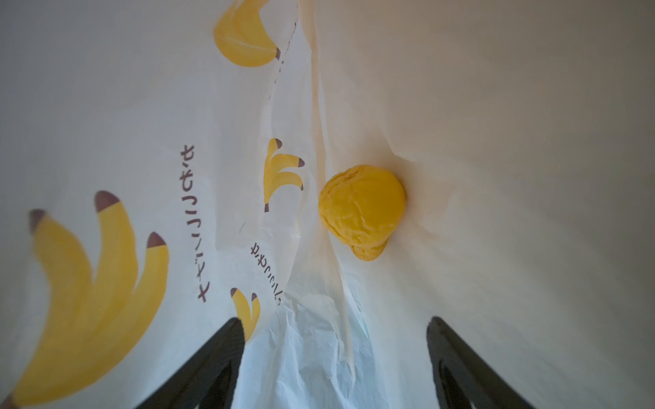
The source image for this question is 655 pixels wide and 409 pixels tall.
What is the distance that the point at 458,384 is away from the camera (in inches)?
2.50

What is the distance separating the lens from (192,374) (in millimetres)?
70

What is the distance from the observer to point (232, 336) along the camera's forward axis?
0.298 feet

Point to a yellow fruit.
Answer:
(362, 208)

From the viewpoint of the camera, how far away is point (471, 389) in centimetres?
5.8

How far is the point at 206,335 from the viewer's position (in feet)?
0.819
